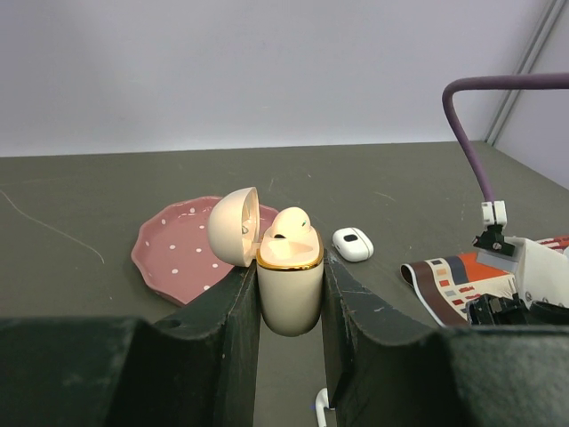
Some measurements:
Please tell me the depth of the spot at pixel (x=71, y=167) as seen from the camera. Answer in cm.

55.1

What's the distance to the spot at pixel (x=394, y=17) from the camera position, in cm?

66.5

please estimate depth for the spot at pixel (x=152, y=47)
Answer in cm.

56.0

Can you tell how far the spot at pixel (x=250, y=262) is from the camera, in cm?

12.1

100 centimeters — is the spot at pixel (x=85, y=61) closer than that to the camera?

yes

Distance between the spot at pixel (x=165, y=235) and the spot at pixel (x=71, y=167) please
Answer in cm.

25.0

The spot at pixel (x=165, y=235) vs the spot at pixel (x=529, y=178): is the first one nearer the camera?

yes

